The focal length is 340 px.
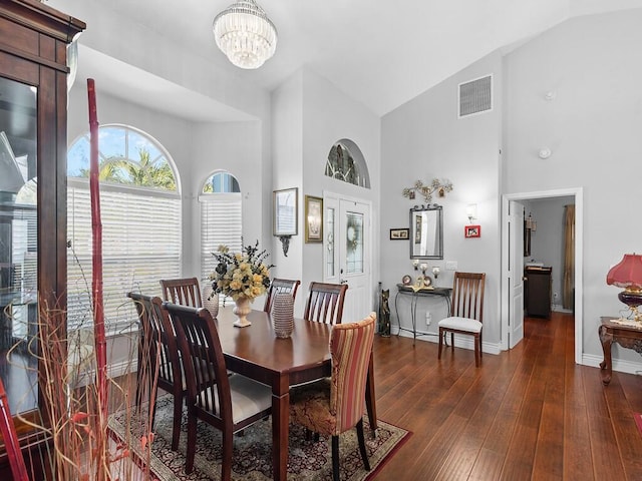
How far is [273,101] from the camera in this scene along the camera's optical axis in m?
4.36

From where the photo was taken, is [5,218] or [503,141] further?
[503,141]

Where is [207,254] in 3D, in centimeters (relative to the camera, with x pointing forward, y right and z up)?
(439, -147, -17)

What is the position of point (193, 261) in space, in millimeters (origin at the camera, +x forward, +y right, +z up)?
(4398, -1650, -265)

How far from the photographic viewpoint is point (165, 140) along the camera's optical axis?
4.14 m

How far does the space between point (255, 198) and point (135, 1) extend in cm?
217

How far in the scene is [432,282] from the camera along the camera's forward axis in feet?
16.5

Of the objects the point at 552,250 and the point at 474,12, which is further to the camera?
the point at 552,250

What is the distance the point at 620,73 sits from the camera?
13.0ft

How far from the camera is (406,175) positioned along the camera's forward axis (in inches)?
209

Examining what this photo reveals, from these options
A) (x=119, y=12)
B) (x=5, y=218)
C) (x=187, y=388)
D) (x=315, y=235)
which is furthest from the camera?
(x=315, y=235)

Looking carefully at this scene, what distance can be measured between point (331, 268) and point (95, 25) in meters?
3.43

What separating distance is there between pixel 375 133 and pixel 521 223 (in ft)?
8.70

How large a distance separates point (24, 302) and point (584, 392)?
14.5 ft

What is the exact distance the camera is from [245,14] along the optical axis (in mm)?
2398

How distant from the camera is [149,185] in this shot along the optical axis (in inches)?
159

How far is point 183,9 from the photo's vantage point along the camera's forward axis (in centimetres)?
296

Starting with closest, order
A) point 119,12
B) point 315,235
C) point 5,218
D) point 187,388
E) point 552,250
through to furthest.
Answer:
1. point 5,218
2. point 187,388
3. point 119,12
4. point 315,235
5. point 552,250

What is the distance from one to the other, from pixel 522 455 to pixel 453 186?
3.40 meters

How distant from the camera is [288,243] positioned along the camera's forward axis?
4184 mm

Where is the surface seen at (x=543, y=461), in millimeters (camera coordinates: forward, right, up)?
(2291, 1493, -1487)

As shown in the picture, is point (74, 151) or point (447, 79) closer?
point (74, 151)

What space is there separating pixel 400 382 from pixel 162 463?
2.30 meters
